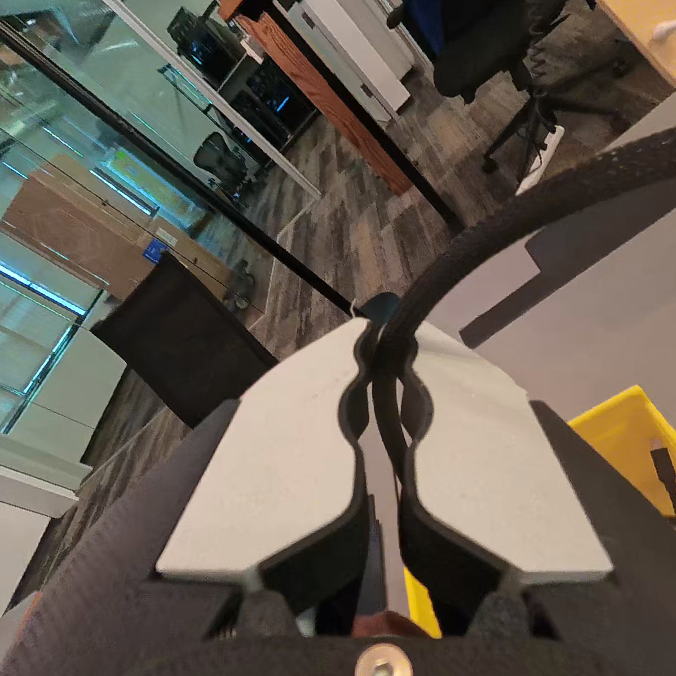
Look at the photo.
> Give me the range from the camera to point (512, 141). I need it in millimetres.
Roughly 2196 mm.
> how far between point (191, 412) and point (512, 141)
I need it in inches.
My estimate is 76.5 in.
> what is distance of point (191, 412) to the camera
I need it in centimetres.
I'd say 127.8 cm.
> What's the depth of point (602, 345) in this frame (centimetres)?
Maybe 42.5 cm.
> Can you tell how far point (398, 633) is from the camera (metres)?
The depth is 0.181 m.
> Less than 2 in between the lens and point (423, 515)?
No.
